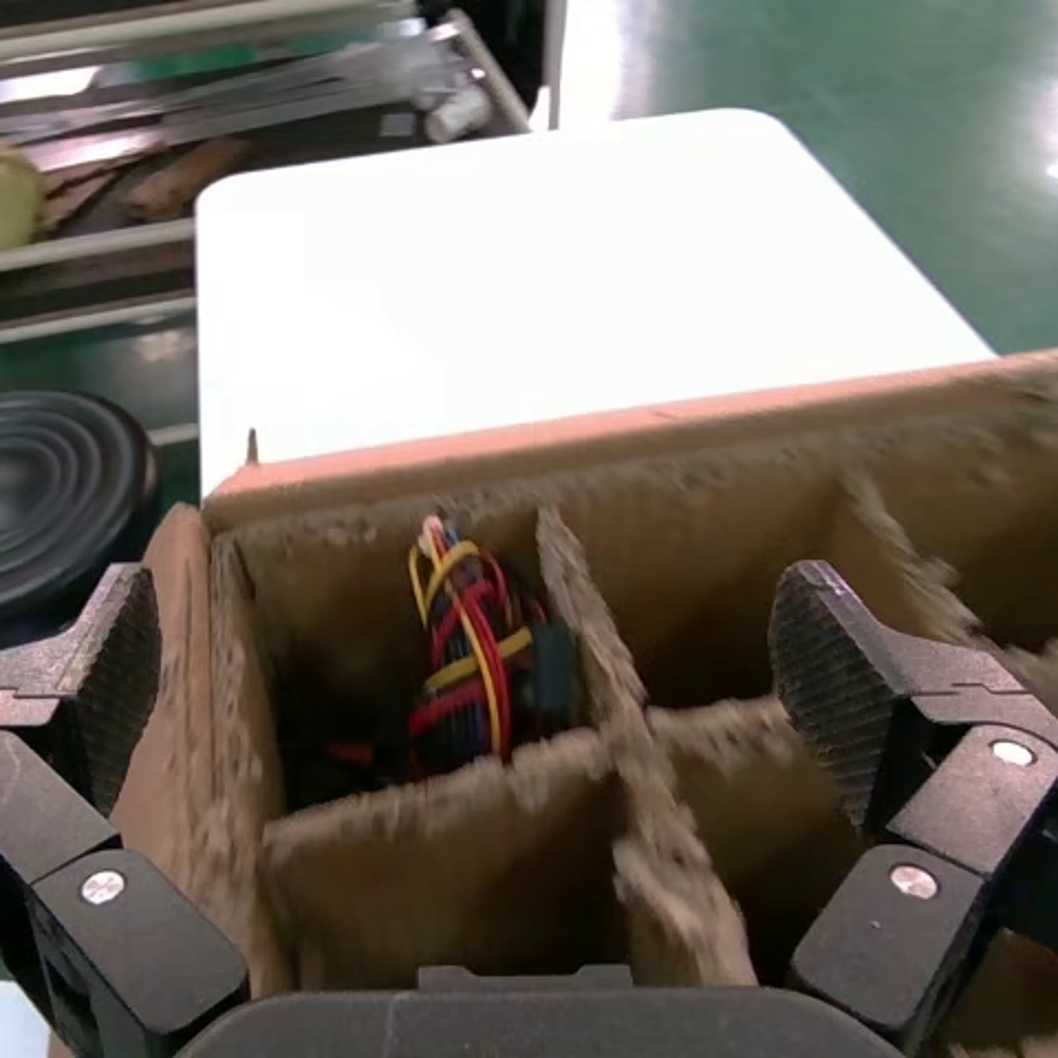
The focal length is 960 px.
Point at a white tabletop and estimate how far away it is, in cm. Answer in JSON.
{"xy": [558, 285], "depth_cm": 81.1}
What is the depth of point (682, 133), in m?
0.957
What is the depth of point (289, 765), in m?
0.296
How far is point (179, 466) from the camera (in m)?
1.817
